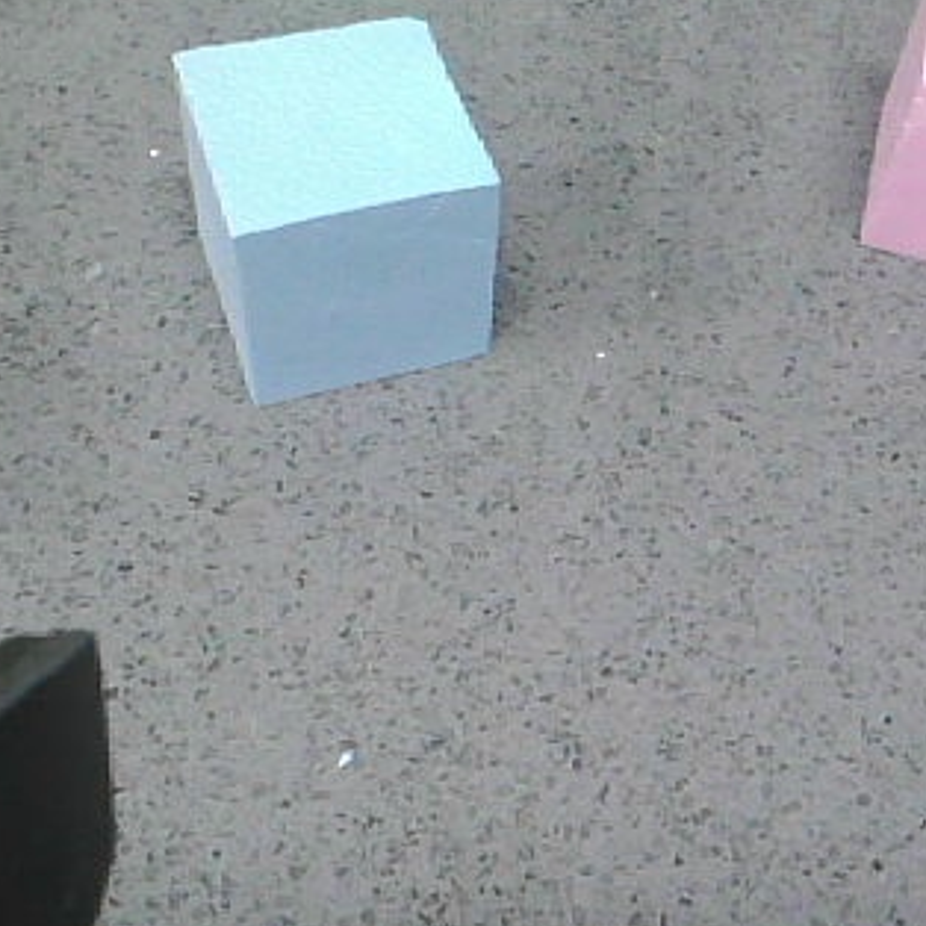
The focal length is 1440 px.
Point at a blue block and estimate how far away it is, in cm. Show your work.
Location: (349, 187)
Endpoints: (310, 35), (388, 377)
Size in the image = √((388 − 310)² + (377 − 35)²) = 351 px
True size ≈ 8.2 cm
Distance from the camera = focal length × true size ÷ size in the image = 1440 × 8.2 ÷ 351 = 33.6 cm
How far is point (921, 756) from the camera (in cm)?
31.1
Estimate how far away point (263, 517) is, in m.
0.328
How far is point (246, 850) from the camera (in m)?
0.283
